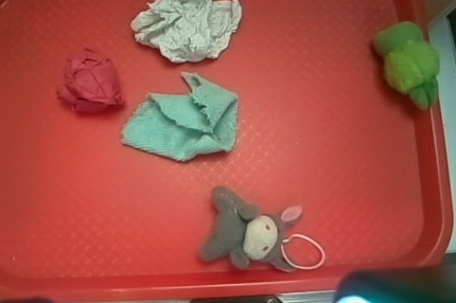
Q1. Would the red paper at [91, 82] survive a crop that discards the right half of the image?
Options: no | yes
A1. yes

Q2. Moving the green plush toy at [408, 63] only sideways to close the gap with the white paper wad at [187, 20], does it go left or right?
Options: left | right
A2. left

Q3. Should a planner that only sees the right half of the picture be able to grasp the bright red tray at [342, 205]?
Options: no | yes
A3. yes

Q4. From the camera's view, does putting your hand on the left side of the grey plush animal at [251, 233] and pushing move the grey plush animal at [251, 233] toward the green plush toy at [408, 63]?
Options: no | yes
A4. yes

